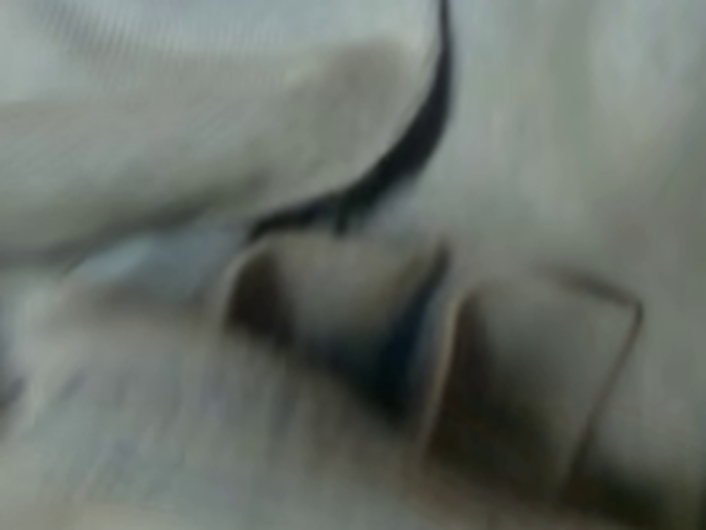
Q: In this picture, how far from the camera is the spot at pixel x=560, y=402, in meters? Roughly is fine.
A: 0.10
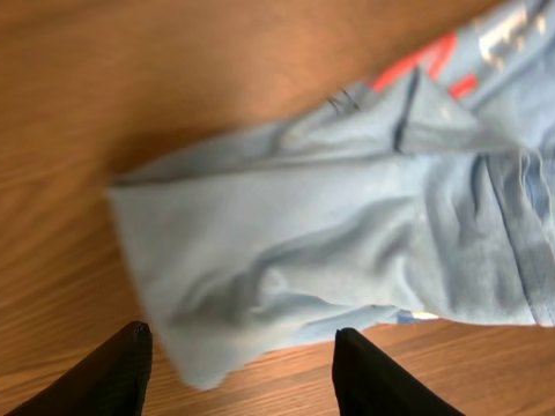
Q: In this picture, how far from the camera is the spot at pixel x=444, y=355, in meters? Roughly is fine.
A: 0.30
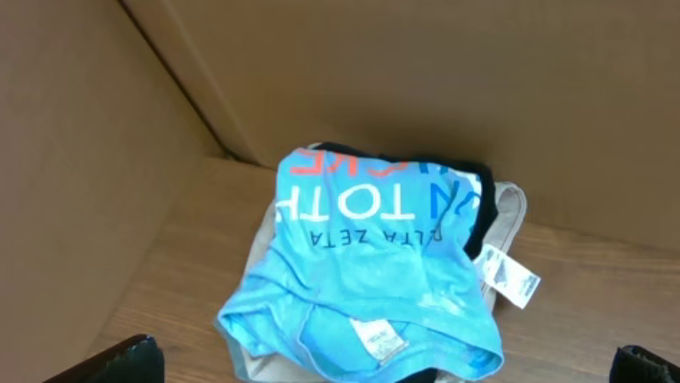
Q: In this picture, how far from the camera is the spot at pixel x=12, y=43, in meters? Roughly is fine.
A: 0.42
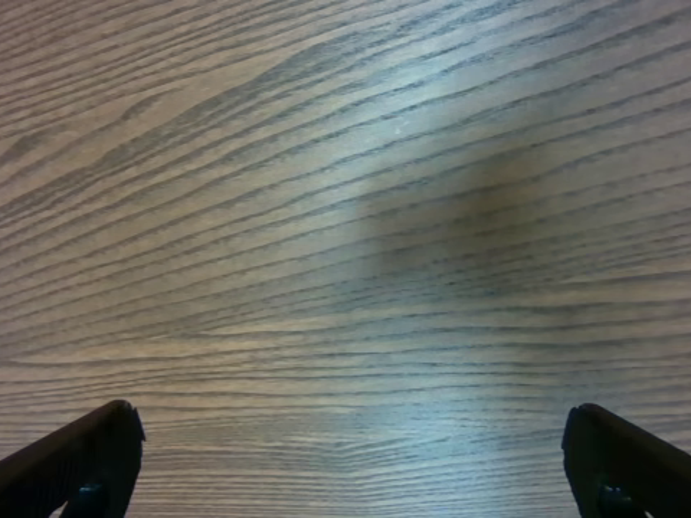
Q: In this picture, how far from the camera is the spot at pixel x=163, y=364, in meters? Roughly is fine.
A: 0.26
